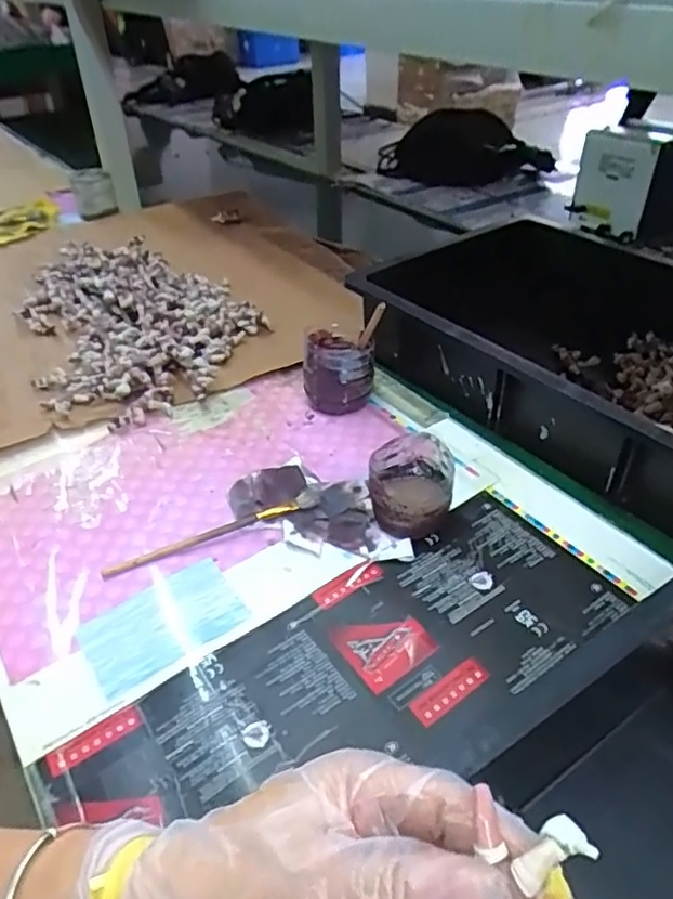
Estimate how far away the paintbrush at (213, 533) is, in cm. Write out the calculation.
Opposite edges: (107, 578), (320, 493)
Actual span across the line of sight ≈ 18.4 cm
Span in pixels = sqrt((320 - 107)^2 + (578 - 493)^2) = 229 px
Focal length ≈ 630 px
Distance from the camera = focal length * actual span / span in pixels = 630 * 18.4 / 229 = 50.6 cm
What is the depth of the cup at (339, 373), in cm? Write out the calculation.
Opposite edges: (329, 332), (329, 415)
Actual span across the line of sight ≈ 8.5 cm
Span in pixels = 415 - 332 = 83 px
Distance from the camera = focal length * actual span / span in pixels = 630 * 8.5 / 83 = 64.5 cm
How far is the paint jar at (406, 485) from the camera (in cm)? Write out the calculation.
Opposite edges: (411, 432), (411, 539)
Actual span across the line of sight ≈ 8.7 cm
Span in pixels = 539 - 432 = 107 px
Distance from the camera = focal length * actual span / span in pixels = 630 * 8.7 / 107 = 51.2 cm
